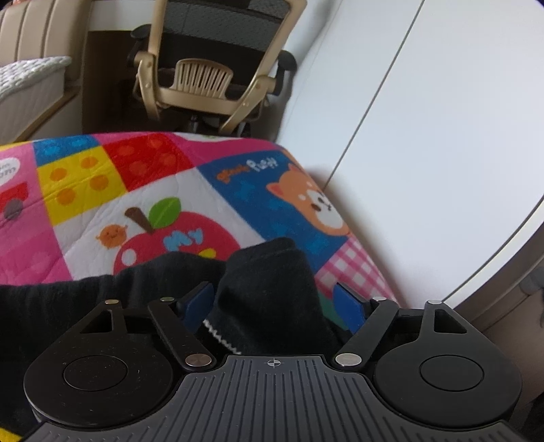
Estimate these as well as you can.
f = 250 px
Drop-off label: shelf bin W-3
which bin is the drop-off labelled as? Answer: The drop-off is labelled as shelf bin W-3.
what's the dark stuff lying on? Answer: It's on a brightly coloured patchwork-style fabric with cartoon prints.
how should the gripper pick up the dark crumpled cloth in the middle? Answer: Pinch the raised fold from above and lift slowly, so the printed fabric underneath doesn't come up with it.
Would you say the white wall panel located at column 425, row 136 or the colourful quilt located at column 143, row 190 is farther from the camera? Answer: the white wall panel
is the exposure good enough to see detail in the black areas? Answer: Only partly, since the black areas are quite dark and lose much of their fold detail.
